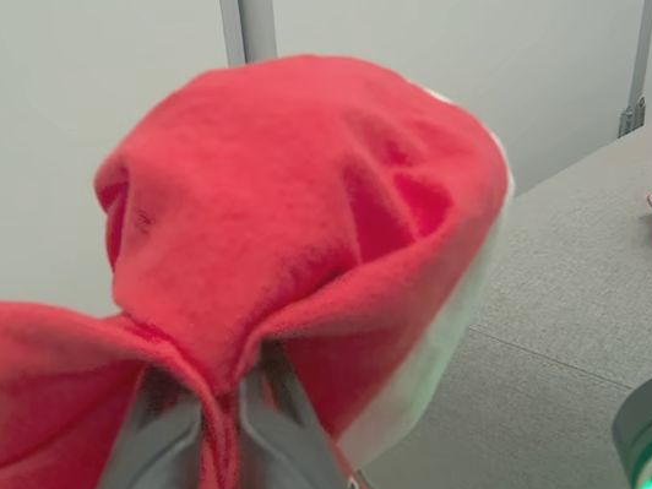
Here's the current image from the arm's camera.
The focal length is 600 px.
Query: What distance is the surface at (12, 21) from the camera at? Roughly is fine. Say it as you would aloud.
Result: Fifty-three centimetres.
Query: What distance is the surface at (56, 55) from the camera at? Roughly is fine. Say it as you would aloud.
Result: Fifty-six centimetres.
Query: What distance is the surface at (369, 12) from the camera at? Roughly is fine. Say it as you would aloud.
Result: Eighty-six centimetres.
